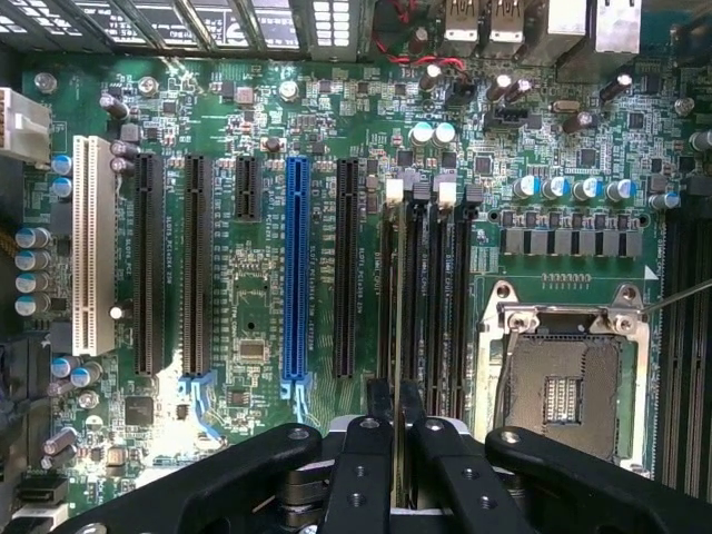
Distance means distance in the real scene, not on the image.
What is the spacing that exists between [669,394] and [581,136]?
0.391ft

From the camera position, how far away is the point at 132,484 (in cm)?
18.5

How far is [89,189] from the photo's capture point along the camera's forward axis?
167 millimetres

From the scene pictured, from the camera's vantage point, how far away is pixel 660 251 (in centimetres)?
19.0

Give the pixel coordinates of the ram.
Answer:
(399, 333)

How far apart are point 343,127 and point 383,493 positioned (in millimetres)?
146

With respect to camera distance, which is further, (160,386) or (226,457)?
(160,386)

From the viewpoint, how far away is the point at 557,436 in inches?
7.46

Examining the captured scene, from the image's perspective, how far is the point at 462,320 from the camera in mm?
185

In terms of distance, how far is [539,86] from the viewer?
0.609 ft

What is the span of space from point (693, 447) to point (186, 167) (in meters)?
0.249

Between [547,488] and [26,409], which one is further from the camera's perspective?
[26,409]

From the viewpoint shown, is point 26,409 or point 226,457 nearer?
point 226,457

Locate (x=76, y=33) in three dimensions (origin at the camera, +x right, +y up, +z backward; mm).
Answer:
(-106, 91, -164)

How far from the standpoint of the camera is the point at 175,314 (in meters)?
0.183

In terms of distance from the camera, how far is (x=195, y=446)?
0.186 metres

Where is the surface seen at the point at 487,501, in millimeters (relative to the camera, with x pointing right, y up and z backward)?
(24, -41, -77)

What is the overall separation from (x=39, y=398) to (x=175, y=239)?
0.271 feet
